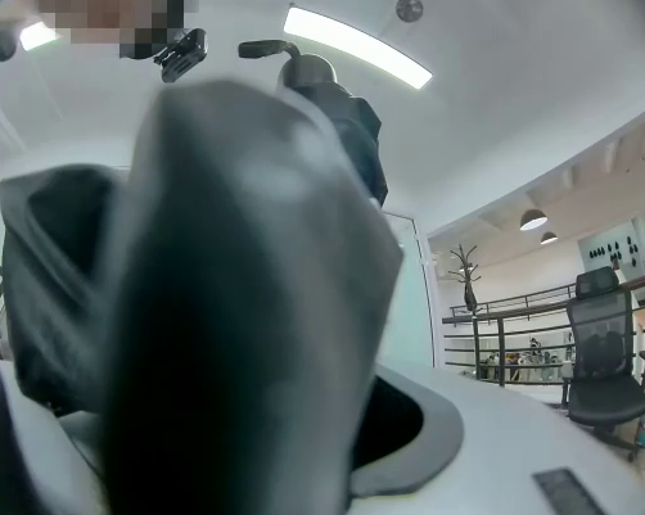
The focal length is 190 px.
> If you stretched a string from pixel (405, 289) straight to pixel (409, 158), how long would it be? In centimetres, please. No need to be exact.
182
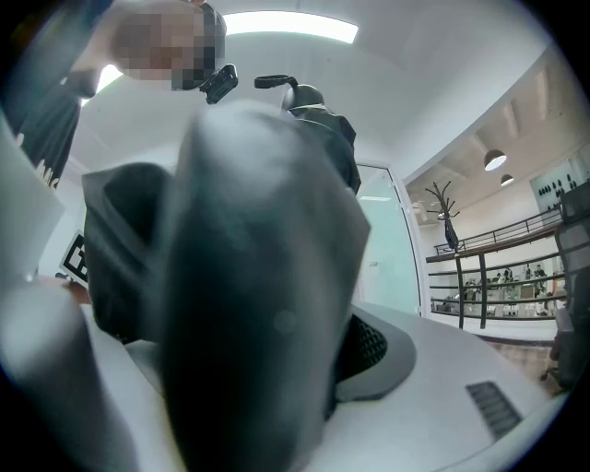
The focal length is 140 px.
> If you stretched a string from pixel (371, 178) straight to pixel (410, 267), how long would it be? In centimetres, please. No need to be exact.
115
